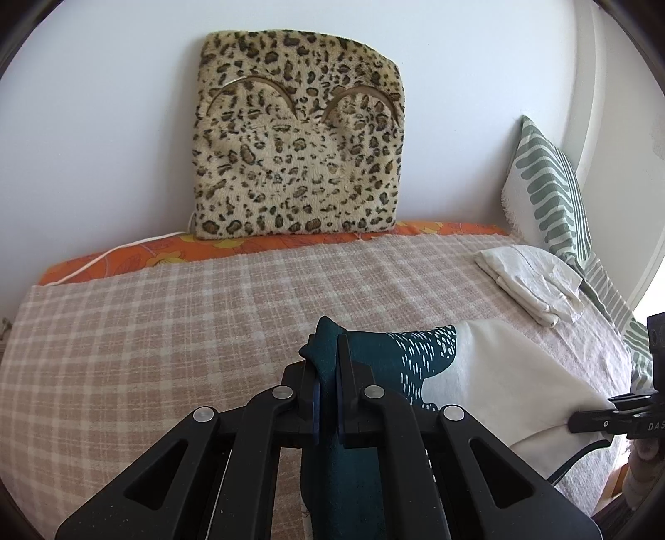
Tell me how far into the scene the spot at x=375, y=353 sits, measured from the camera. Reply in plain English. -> That's 134 millimetres.
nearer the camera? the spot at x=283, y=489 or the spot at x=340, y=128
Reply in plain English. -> The spot at x=283, y=489 is closest.
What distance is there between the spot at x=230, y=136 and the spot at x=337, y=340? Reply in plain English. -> Just about 348 millimetres.
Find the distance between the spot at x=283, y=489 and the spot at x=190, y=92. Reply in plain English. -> I'd say 509 millimetres.
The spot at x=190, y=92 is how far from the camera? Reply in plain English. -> Approximately 287 millimetres.
